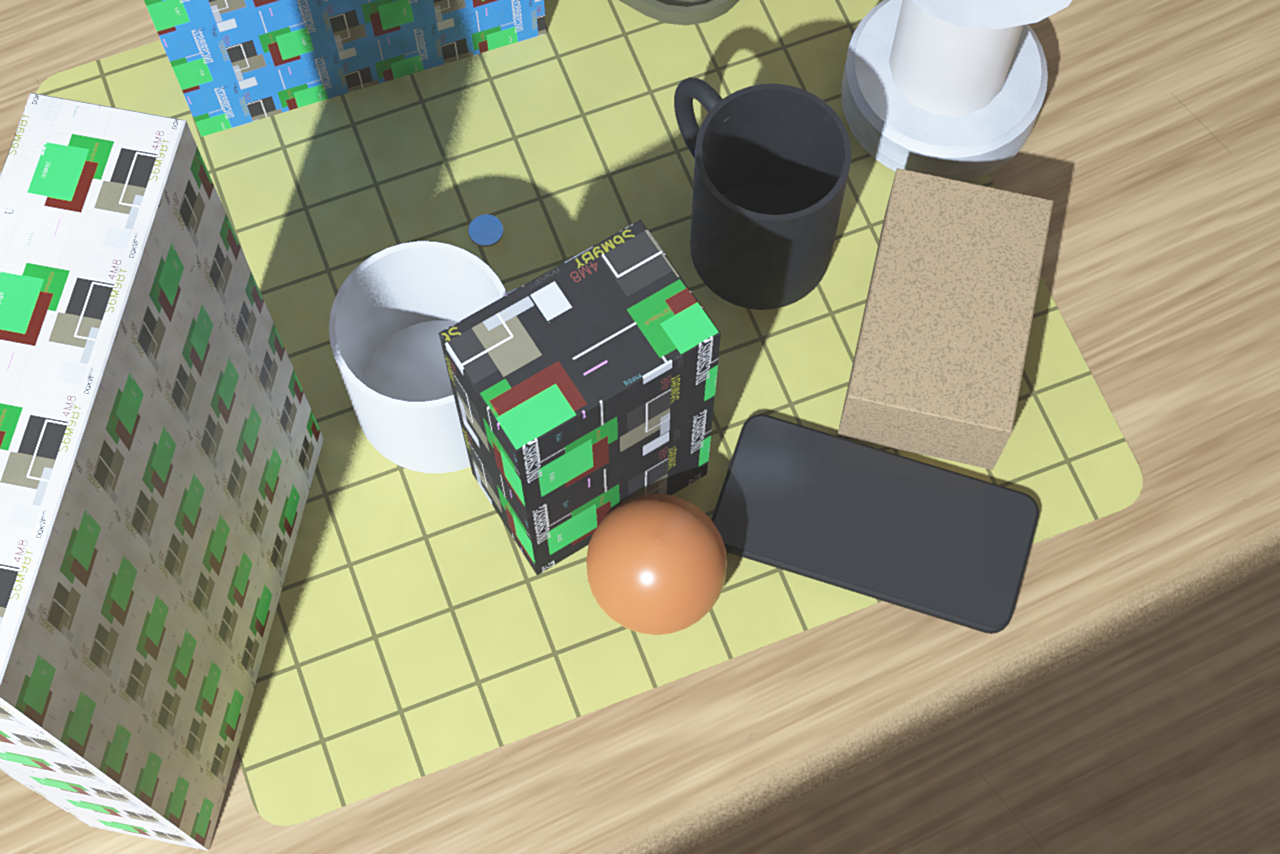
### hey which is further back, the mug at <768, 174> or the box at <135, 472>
the mug

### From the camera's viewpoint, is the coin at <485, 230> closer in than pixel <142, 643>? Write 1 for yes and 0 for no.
0

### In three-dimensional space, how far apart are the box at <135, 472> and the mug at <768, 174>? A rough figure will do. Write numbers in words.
forty-three centimetres

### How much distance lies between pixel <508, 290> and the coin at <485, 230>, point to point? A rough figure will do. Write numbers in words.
four centimetres

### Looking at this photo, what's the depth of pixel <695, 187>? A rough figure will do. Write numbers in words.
ninety-two centimetres

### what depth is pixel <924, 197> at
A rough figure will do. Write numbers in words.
ninety-five centimetres

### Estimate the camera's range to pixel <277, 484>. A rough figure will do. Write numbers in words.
eighty-eight centimetres

